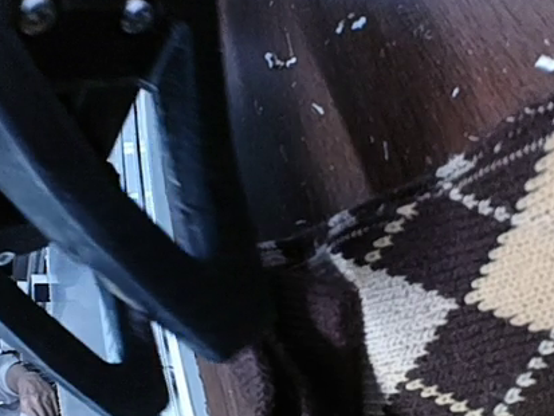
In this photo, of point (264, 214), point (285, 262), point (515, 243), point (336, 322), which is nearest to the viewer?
point (515, 243)

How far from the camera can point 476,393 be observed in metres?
0.059

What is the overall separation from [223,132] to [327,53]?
0.042 m

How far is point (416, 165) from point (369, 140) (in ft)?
0.048

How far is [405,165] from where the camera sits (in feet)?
0.288

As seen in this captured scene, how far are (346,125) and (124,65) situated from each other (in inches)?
2.01

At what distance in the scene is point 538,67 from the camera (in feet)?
0.209

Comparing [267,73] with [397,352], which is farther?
[267,73]

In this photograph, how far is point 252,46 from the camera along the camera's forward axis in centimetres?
14.3

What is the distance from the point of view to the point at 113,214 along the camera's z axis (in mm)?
63

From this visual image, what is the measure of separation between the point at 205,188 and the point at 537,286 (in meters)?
0.054

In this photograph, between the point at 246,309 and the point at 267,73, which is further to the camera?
the point at 267,73

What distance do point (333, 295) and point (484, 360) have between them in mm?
31

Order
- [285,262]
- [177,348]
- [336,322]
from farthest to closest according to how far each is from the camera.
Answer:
1. [177,348]
2. [285,262]
3. [336,322]

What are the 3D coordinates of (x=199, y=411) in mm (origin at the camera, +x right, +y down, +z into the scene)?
(-32, 81, 169)

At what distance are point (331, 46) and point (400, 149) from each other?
0.037 meters

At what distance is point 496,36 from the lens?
2.77 inches

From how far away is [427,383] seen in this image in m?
0.067

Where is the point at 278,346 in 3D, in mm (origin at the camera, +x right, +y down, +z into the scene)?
(0, 28, 90)

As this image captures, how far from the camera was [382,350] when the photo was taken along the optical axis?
2.98 inches

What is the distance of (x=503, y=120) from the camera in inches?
2.73

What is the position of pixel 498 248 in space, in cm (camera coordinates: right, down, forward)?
(3.1, 0.6, 5.9)

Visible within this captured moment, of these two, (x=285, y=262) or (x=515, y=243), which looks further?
(x=285, y=262)
